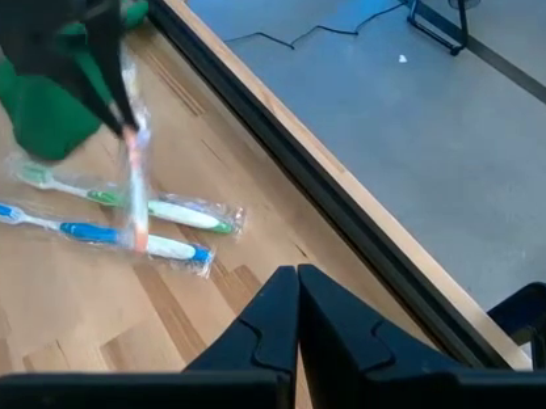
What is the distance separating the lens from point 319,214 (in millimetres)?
330

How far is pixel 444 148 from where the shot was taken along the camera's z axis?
4.818ft

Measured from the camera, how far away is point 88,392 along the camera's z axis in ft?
0.109

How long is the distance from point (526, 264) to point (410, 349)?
1.395 m

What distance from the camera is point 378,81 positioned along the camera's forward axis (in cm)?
163.7

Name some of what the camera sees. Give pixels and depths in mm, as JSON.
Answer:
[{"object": "blue toothbrush", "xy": [83, 231], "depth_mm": 318}, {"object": "green toothbrush", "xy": [188, 215], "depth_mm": 325}]

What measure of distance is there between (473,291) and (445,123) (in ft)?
2.054

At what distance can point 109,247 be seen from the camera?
0.316m

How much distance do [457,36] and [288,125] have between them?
1.692 metres

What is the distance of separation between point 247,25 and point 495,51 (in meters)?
1.029

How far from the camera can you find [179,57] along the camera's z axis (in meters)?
0.427

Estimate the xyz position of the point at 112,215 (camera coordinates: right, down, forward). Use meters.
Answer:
(-0.127, 0.009, 0.331)

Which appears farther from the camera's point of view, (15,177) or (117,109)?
(15,177)

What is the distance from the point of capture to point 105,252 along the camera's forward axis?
31.5 centimetres

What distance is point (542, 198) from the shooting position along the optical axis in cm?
136.6

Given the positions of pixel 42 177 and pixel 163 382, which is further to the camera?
pixel 42 177

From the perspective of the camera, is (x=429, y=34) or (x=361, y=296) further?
(x=429, y=34)

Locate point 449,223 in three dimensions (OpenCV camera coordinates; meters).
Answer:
(0.543, 0.058, 1.317)
